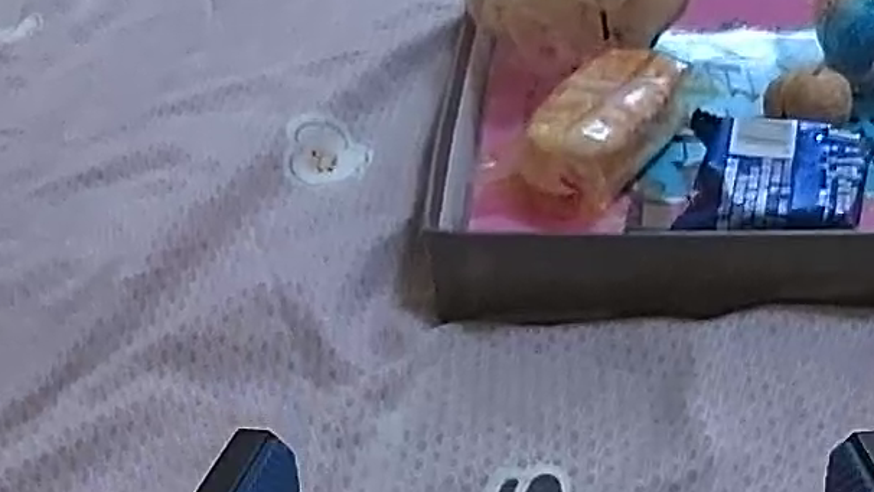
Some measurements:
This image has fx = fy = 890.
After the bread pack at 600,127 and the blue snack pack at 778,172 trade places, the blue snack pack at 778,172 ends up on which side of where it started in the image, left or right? Left.
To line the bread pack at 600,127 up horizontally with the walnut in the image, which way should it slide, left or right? Right.
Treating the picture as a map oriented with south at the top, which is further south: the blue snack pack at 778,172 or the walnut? The walnut.
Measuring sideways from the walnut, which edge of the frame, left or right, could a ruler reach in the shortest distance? Right.
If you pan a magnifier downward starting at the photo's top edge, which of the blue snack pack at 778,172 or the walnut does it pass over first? The walnut.
